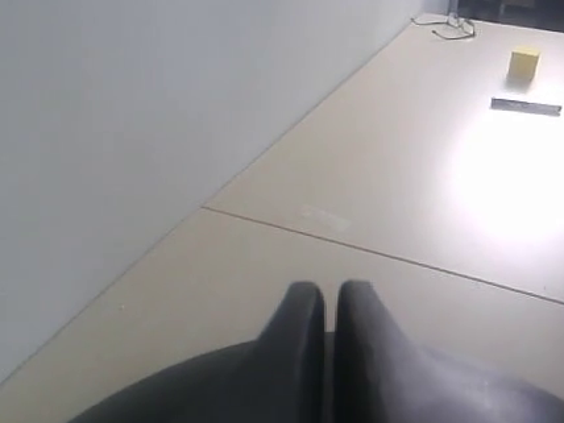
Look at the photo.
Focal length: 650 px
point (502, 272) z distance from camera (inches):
29.1
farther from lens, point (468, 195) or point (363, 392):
point (468, 195)
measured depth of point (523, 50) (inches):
53.3
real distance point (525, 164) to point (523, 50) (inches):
19.3
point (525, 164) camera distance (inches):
38.3
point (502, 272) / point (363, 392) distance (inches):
27.7
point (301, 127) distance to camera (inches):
42.3
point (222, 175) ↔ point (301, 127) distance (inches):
10.4
